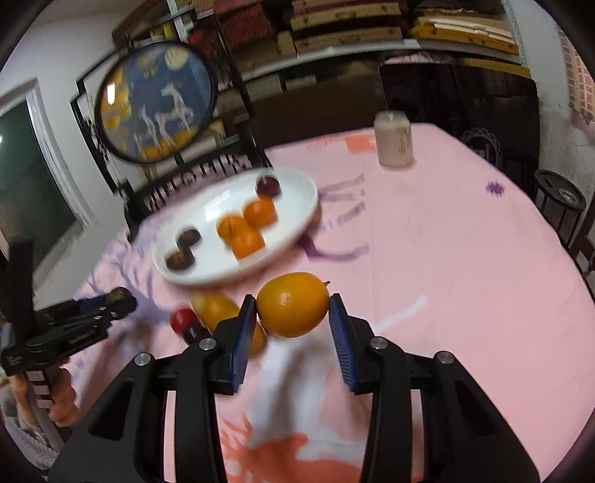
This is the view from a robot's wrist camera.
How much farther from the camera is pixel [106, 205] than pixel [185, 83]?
approx. 67.6cm
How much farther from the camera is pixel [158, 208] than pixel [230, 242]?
approx. 23.5cm
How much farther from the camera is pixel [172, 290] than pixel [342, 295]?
approx. 7.1cm
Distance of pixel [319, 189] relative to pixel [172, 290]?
approx. 26.7cm
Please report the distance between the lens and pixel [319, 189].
approx. 35.8cm
